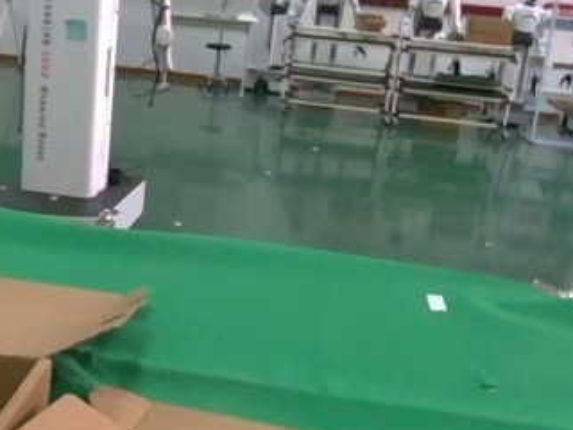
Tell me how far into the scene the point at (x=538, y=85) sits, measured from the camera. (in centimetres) 598.9 cm
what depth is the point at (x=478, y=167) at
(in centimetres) 503.6 cm
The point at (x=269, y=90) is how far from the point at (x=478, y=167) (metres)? 2.259 m
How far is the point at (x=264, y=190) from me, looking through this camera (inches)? 156.8 in
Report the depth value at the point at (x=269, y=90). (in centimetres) 653.6 cm
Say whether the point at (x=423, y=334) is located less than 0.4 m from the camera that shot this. No
